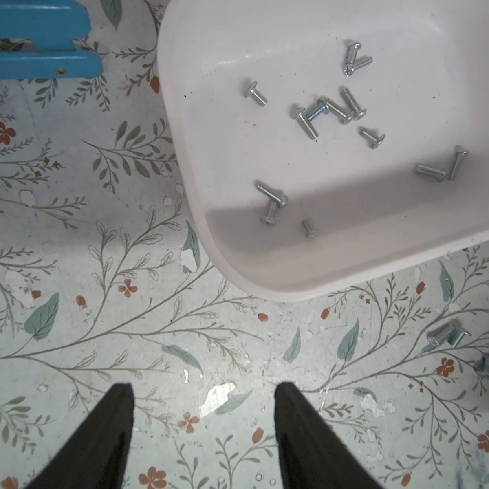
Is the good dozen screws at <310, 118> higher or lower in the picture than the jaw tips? higher
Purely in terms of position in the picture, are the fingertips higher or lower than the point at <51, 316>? lower
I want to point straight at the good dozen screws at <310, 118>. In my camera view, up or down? up
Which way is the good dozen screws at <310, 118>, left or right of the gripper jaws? right
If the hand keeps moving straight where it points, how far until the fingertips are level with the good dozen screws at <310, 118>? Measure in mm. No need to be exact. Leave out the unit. 154
